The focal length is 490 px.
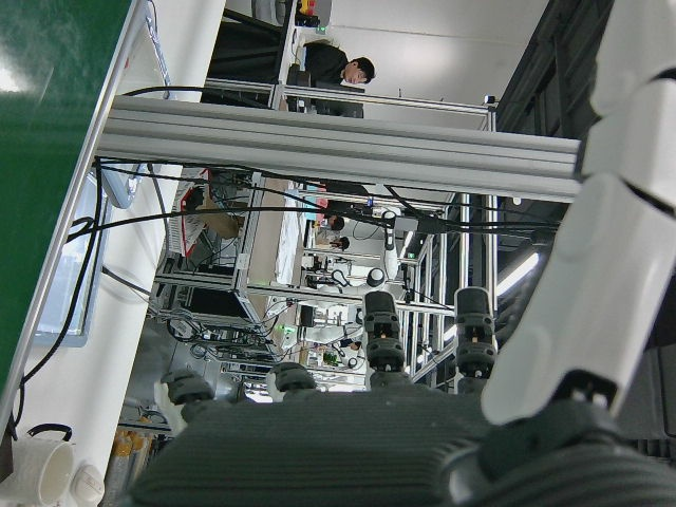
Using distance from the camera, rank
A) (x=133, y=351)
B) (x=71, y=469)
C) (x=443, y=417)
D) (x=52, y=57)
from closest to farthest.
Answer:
(x=443, y=417), (x=52, y=57), (x=71, y=469), (x=133, y=351)

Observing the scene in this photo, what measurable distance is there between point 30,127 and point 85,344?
0.65 m

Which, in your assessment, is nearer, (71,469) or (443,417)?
(443,417)

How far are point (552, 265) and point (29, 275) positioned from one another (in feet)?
0.97

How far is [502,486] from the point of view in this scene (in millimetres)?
80

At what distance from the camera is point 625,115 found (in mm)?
89

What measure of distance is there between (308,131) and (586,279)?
45.7 centimetres

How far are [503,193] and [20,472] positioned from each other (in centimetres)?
70.3

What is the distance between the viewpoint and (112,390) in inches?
39.99

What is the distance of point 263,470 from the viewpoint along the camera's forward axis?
0.09m

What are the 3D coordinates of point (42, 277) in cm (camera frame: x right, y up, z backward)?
(-18.3, -1.2, -30.2)

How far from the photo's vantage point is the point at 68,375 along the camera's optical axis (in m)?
0.83

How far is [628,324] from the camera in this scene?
0.256 feet

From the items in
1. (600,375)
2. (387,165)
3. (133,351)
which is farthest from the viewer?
(133,351)

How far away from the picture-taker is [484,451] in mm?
88

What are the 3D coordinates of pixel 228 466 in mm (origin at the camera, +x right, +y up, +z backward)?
(-19, -36, -85)

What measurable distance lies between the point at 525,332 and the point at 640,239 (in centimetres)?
2.4

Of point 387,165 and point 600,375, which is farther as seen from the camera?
point 387,165

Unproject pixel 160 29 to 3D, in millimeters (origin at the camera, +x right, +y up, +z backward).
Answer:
(-387, 492, -1054)

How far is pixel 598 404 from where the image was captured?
0.08m

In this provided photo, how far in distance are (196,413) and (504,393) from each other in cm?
11.7

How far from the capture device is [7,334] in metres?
0.27

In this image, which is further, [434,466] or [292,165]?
[292,165]
